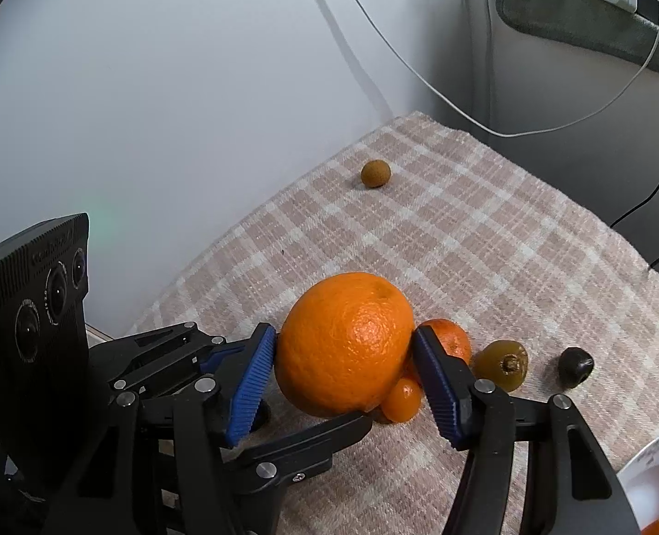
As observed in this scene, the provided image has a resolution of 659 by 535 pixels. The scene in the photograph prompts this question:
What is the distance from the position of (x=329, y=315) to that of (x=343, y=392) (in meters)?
0.03

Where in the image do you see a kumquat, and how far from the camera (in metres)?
(404, 400), 0.136 metres

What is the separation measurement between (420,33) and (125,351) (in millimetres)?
406

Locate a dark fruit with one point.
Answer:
(575,366)

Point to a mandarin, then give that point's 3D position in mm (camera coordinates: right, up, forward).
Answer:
[450, 340], at (63, -39, 137)

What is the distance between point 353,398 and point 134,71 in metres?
0.25

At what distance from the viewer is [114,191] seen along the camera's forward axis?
0.18 m

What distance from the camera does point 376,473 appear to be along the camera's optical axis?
0.427ft

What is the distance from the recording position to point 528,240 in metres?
0.18

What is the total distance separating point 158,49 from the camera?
133 millimetres

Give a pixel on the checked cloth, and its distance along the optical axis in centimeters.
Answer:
(501, 253), 18.2 centimeters

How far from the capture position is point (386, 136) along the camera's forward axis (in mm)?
285

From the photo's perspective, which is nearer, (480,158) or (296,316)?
(296,316)

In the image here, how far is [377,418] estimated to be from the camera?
0.491ft

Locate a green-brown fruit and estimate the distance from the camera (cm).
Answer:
(501, 363), 12.4 cm

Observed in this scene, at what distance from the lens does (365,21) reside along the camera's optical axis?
0.660ft

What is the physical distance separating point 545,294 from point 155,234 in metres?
0.33

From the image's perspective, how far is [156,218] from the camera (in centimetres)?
22.3

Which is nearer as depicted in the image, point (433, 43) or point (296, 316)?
point (296, 316)

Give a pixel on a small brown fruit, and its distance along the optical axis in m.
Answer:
(375, 173), 0.241 m

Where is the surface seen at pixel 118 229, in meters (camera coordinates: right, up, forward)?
(-0.193, 0.033, 0.204)

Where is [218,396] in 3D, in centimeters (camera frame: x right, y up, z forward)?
(-3.4, -3.9, 7.5)

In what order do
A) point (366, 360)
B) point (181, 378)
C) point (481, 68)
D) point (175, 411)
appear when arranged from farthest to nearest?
point (481, 68) → point (181, 378) → point (366, 360) → point (175, 411)
